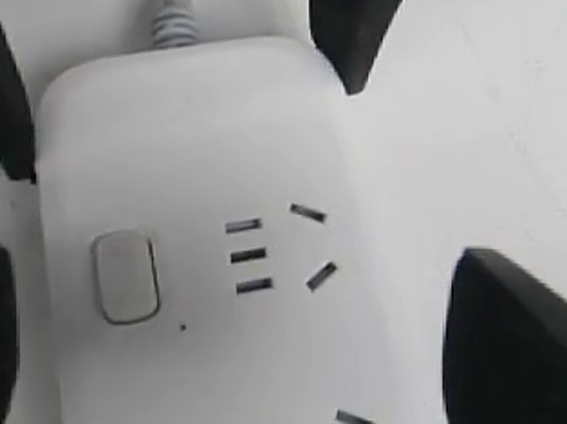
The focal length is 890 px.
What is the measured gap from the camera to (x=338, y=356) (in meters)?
0.18

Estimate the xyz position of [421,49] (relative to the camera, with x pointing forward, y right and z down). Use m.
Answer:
(0.241, 0.037, -0.044)

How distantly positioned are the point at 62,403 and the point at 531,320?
0.11 metres

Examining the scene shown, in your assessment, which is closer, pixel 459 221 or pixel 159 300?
pixel 159 300

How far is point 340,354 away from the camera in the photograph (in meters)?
0.18

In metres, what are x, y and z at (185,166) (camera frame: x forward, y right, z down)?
(0.191, -0.021, -0.010)

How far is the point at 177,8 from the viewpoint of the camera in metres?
0.22

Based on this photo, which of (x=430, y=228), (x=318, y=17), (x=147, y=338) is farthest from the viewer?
(x=430, y=228)

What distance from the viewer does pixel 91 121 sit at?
0.627 ft

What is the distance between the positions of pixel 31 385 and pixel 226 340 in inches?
2.04

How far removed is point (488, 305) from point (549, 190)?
137 mm

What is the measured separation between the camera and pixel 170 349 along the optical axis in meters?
0.18

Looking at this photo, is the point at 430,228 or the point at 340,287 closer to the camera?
the point at 340,287

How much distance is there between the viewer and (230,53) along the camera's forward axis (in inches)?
7.93

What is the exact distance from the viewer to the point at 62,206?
0.608 ft

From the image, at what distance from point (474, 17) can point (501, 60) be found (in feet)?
0.05

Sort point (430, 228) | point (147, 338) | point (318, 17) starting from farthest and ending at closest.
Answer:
point (430, 228) > point (318, 17) > point (147, 338)

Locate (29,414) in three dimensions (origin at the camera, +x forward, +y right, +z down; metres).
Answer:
(0.202, -0.056, 0.045)

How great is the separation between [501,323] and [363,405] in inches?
3.28

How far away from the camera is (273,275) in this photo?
0.613ft

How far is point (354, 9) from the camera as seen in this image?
184mm

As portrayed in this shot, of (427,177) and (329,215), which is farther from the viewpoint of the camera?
(427,177)
